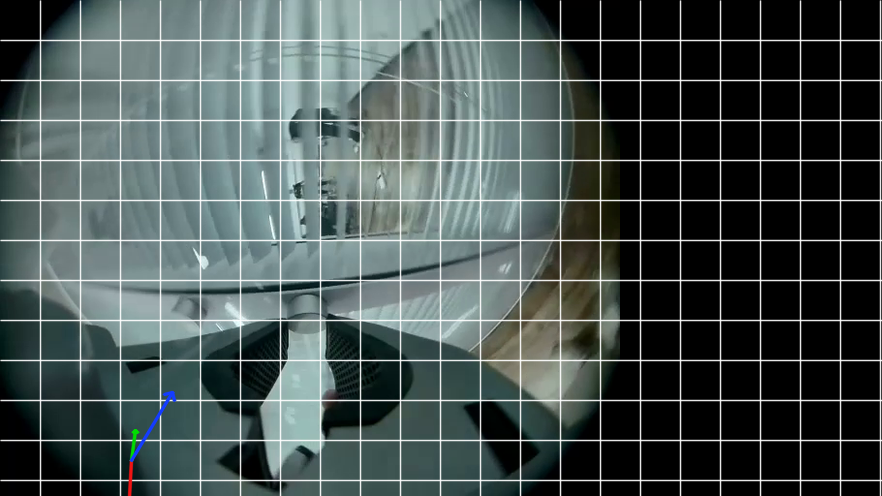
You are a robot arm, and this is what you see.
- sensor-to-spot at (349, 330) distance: 7.9 cm.
